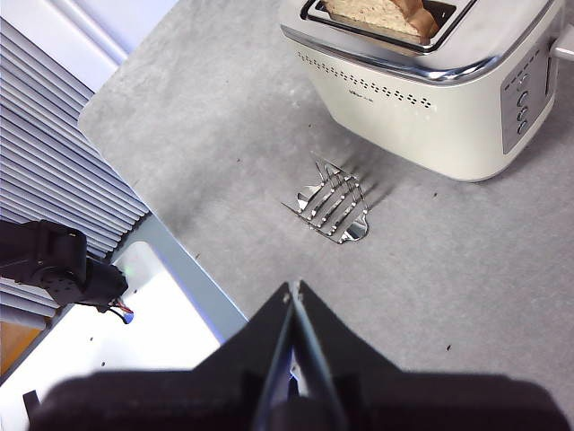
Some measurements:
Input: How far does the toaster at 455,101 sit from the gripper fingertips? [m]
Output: I'd put it at 0.260m.
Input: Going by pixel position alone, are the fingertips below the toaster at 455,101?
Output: Yes.
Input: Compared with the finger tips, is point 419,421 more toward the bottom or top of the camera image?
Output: Point 419,421 is nearer the bottom of the camera image than the finger tips.
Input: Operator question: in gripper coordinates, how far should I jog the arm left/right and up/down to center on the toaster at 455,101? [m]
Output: You'd move 0.125m right and 0.040m up.
